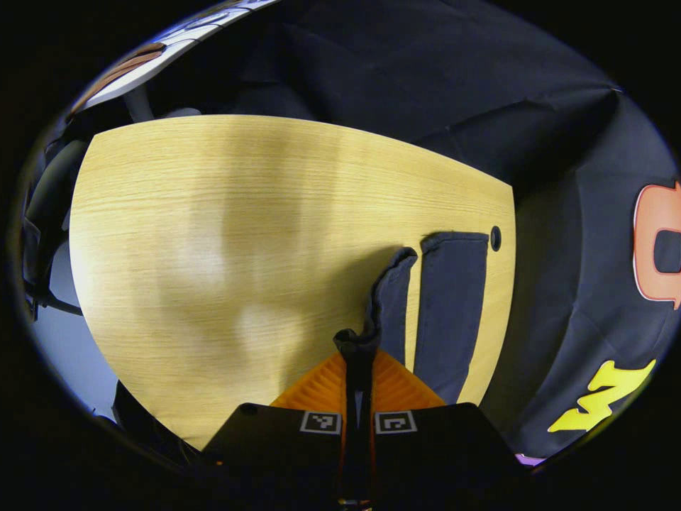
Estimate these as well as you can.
Query: Does the camera see point (345,114) from a shorter distance than the light wooden table located at (209,234)? (yes/no)
Result: no
Query: Does the camera see point (250,225) from a shorter distance than point (434,338)? (yes/no)
Result: yes
Query: Does the camera see point (374,420) from a shorter distance than point (334,139)? (yes/no)
Result: yes
Query: Does the camera see point (549,260) from a shorter distance than point (340,146)? (yes/no)
Result: no
